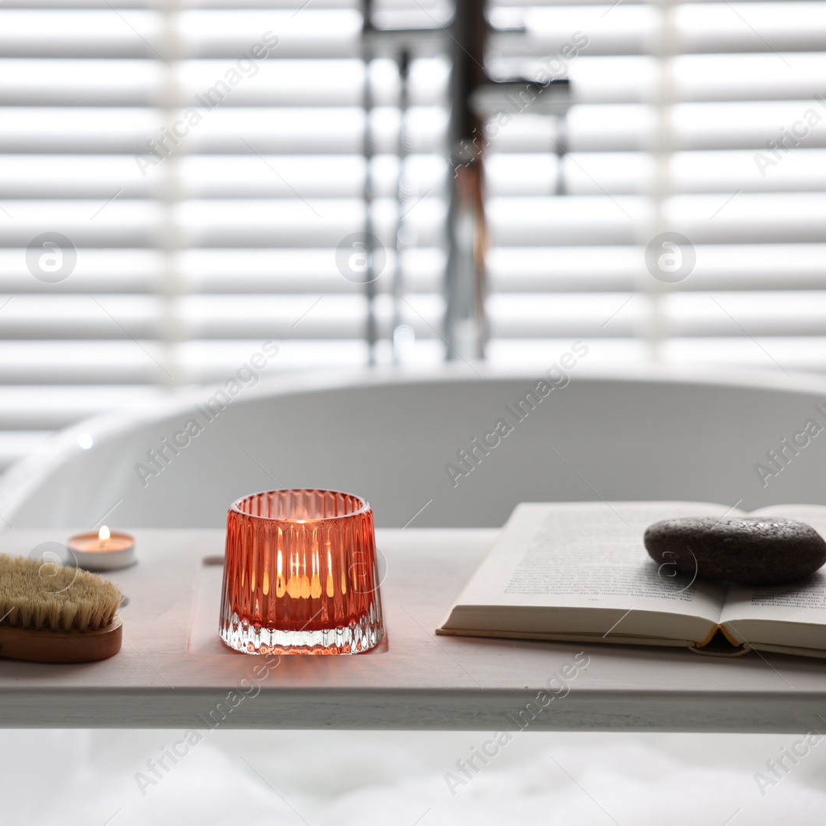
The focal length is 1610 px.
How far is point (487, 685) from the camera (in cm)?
77.3
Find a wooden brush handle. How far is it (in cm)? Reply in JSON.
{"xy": [8, 635], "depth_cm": 80.2}
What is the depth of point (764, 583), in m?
0.846
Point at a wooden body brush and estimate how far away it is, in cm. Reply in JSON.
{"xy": [8, 606], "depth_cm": 80.1}
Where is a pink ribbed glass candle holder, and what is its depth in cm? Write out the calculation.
Position in the image: (301, 575)
Edge pixels: (295, 489), (306, 652)
Apparent span = sqrt((306 - 295)^2 + (652 - 489)^2) = 163 px
Physical span: about 8.3 cm
Distance = focal length * physical span / apparent span = 1610 * 8.3 / 163 = 82.0 cm
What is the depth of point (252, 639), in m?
0.817
